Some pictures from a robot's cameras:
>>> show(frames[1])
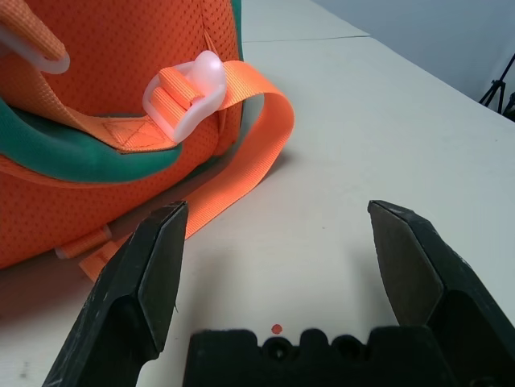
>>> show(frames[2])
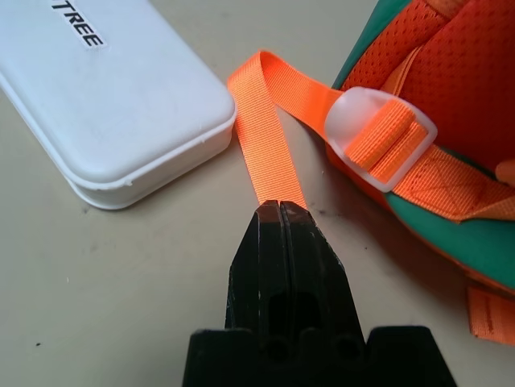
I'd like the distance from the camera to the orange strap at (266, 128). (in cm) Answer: 17.7
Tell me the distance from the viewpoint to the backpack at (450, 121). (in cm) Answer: 12.9
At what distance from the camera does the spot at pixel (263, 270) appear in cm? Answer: 8.5
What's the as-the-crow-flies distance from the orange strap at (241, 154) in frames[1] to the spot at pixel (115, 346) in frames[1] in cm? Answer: 16.1
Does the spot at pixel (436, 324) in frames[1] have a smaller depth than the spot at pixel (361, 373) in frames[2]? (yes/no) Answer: no
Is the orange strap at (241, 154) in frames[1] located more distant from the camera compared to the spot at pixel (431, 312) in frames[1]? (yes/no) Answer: yes
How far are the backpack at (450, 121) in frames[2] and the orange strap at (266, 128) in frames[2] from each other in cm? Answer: 8.8
